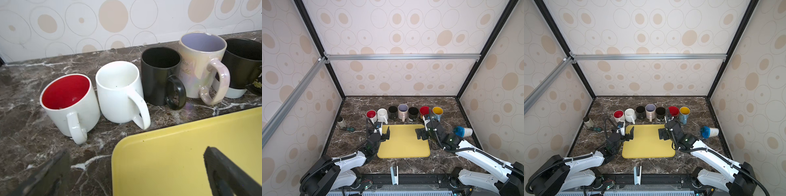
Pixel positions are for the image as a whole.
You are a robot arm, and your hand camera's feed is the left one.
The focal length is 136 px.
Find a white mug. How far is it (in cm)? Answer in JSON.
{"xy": [120, 93], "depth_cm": 22.4}
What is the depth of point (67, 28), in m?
0.478
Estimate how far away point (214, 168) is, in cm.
8.3
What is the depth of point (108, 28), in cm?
50.2
